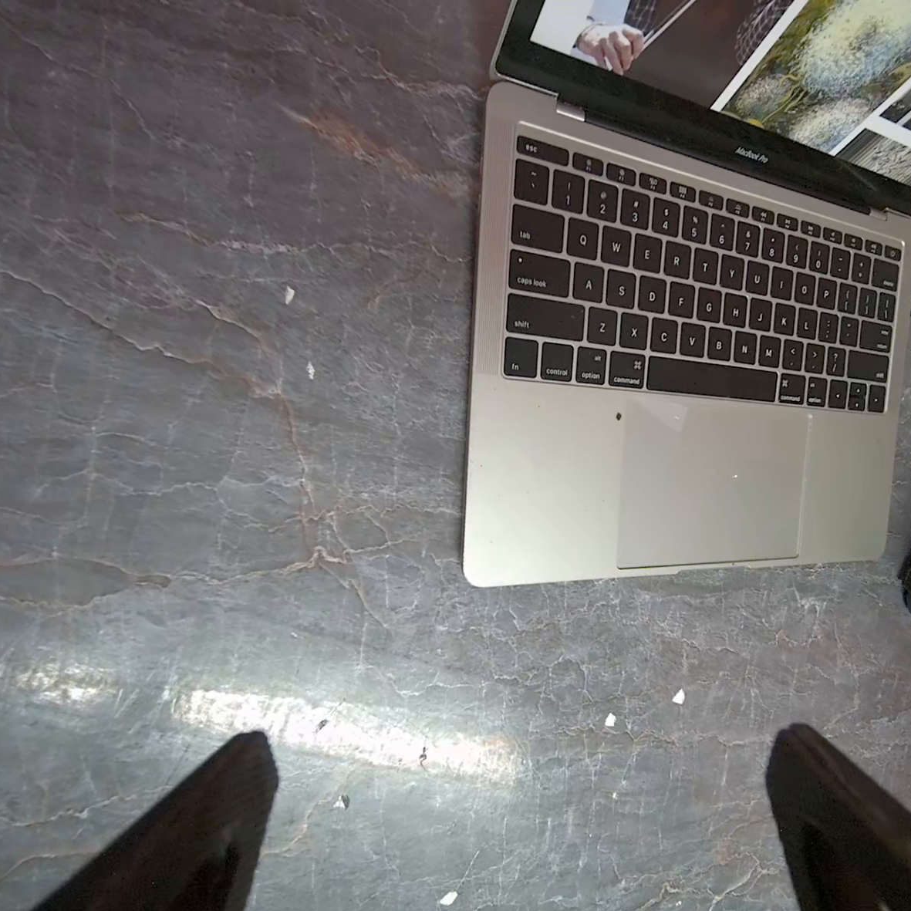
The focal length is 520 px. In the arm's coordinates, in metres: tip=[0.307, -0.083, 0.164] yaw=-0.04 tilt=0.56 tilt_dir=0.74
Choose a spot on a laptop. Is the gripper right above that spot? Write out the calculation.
Laptop: at (715, 171)
Going straight down, the gripper lands at: (385, 549)
Offset right in the image ≈ 0.177 m
Offset up in the image ≈ 0.177 m
Image right, in the arm's axes = (cos(yaw), sin(yaw)) = (cos(-0.04), sin(-0.04)) = (0.999, -0.040)
Image up, in the arm's axes = (-sin(yaw), cos(yaw)) = (0.040, 0.999)
Move = offset right × image right + offset up × image up = 0.177 × (0.999, -0.040) + 0.177 × (0.040, 0.999) = (0.184, 0.170) m
Target = tip + move = (0.307, -0.083) + (0.184, 0.170) = (0.491, 0.087) m
Length of the move = √(0.184² + 0.170²) = 0.251 m
Lined up (within 0.02 m)? 0.251 ≥ 0.02, so no
